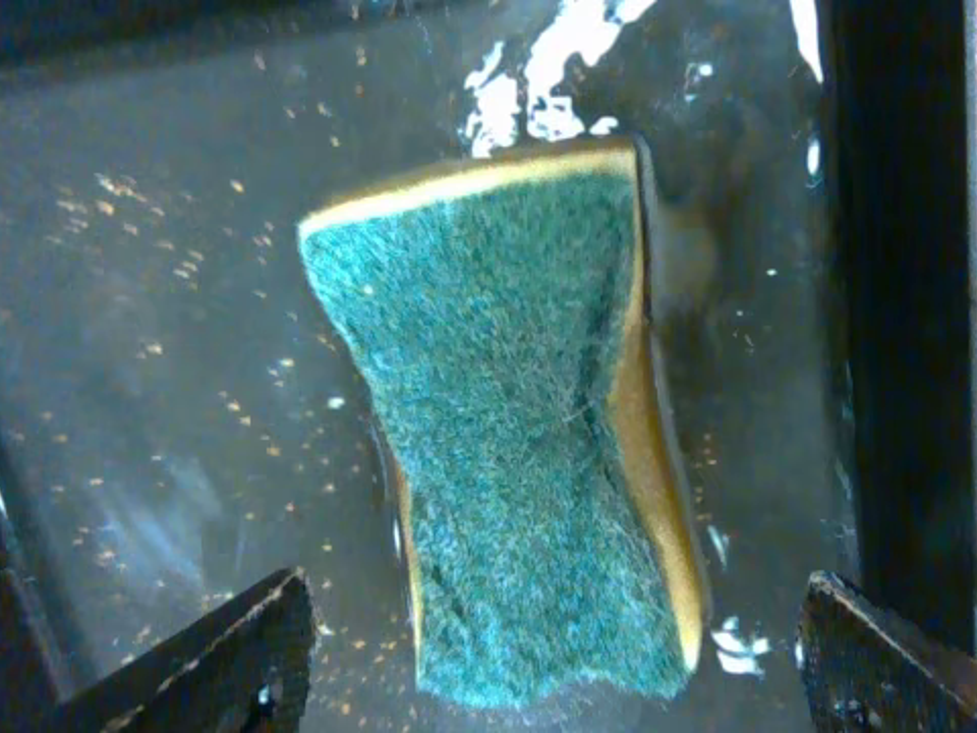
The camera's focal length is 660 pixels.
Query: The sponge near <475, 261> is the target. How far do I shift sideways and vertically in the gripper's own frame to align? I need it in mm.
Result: 11 millimetres left, 45 millimetres up
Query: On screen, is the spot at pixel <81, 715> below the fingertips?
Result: yes
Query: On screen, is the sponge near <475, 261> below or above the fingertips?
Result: above
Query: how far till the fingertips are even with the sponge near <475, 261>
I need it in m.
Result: 0.021 metres
